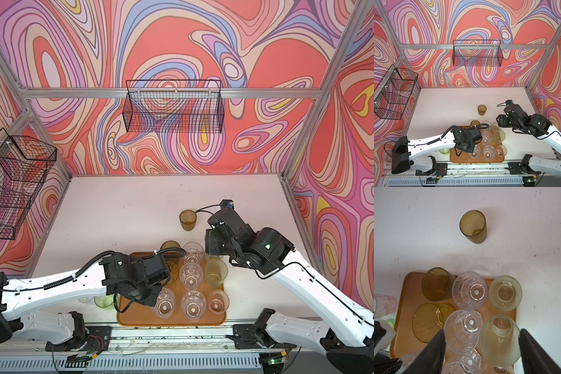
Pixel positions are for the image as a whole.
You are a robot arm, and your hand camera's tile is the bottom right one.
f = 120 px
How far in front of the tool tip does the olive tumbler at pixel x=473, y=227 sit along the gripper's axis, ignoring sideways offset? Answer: Close to 33.5 cm.
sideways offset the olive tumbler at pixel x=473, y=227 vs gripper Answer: 1.7 cm left, more or less.
